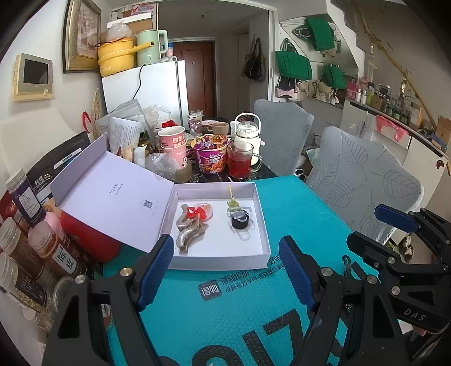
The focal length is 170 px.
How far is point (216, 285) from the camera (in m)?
0.299
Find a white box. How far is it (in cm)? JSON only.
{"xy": [105, 191], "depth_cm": 30.8}
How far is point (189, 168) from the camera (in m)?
0.589
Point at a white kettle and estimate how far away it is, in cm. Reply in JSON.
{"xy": [245, 131], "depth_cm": 56.9}
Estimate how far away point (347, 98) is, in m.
1.194
